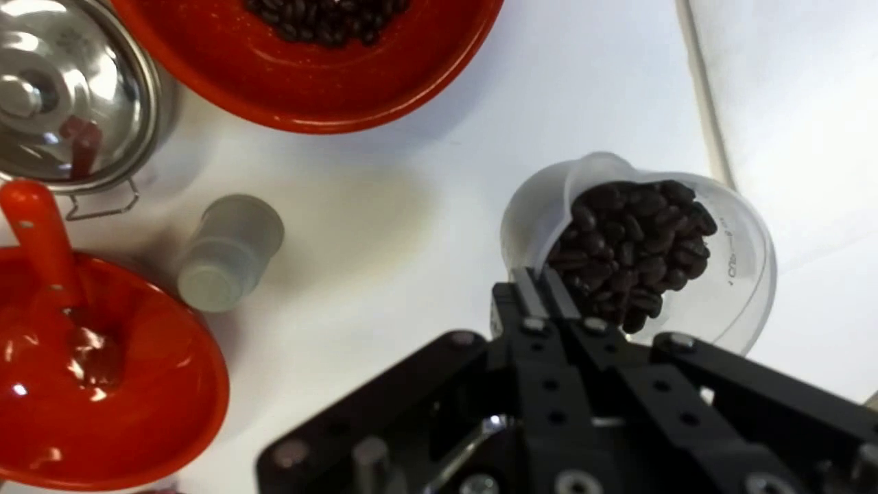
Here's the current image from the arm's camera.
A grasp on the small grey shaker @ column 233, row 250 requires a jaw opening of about 3.9 centimetres.
